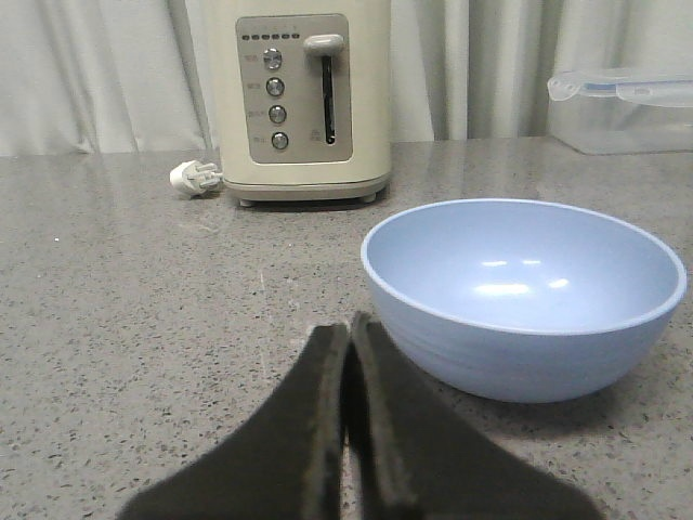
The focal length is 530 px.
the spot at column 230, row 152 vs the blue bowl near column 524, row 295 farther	The spot at column 230, row 152.
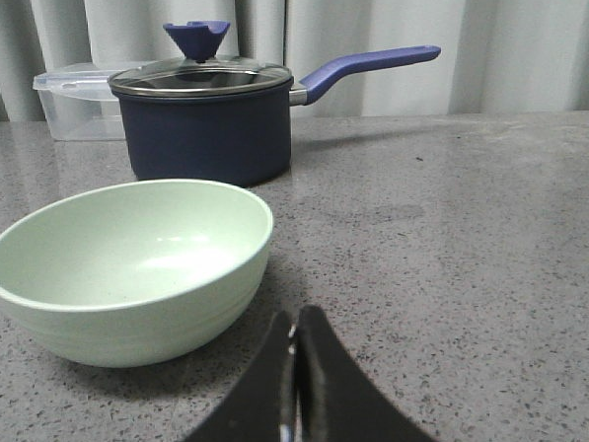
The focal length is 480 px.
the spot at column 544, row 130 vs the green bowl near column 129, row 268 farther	The spot at column 544, row 130.
